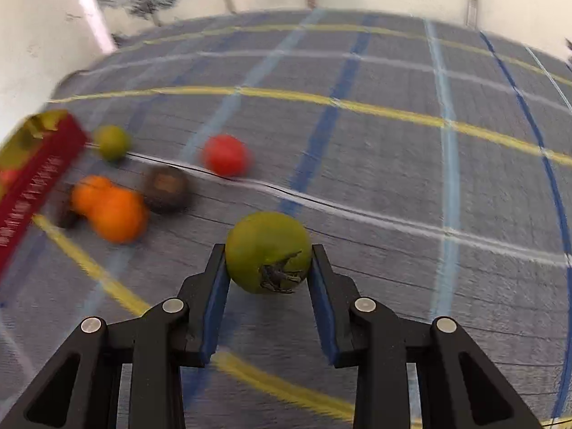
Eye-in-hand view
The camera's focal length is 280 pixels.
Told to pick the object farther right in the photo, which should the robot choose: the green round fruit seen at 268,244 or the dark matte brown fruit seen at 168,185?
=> the green round fruit
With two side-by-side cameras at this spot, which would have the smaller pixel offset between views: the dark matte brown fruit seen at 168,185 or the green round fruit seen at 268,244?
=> the dark matte brown fruit
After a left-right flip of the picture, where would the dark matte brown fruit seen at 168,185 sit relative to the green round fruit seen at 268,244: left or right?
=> right
